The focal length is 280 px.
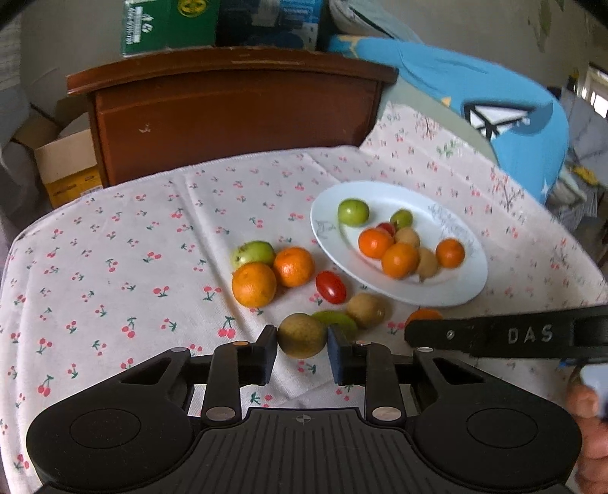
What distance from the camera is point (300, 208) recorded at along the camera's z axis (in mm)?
315

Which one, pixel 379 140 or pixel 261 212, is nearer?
pixel 261 212

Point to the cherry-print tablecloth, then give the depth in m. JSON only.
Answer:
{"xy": [113, 266], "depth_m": 0.218}

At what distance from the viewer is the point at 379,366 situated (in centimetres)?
8.6

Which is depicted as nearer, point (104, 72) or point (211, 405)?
point (211, 405)

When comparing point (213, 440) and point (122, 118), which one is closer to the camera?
point (213, 440)

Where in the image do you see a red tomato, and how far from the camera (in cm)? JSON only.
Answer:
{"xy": [330, 286], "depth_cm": 21.7}

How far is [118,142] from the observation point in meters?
0.28

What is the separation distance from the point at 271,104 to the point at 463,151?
28.0 cm

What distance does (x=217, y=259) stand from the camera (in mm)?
242

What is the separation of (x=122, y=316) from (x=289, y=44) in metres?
0.58

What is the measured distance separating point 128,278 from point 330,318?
17.3 cm

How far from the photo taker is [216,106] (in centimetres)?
31.7

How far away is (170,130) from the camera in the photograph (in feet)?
1.01

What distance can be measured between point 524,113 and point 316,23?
1.442 ft

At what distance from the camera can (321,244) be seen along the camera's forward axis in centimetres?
25.1

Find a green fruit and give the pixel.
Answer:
(336, 319)

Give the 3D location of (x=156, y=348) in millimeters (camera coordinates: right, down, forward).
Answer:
(-103, 60, 172)

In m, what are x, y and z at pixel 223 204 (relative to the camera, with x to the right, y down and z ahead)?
(-0.090, -0.064, 0.300)

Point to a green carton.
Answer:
[167, 22]

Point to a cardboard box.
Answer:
(64, 167)

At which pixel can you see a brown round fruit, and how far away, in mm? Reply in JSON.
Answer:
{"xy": [301, 334], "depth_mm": 145}

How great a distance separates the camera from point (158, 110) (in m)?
0.28
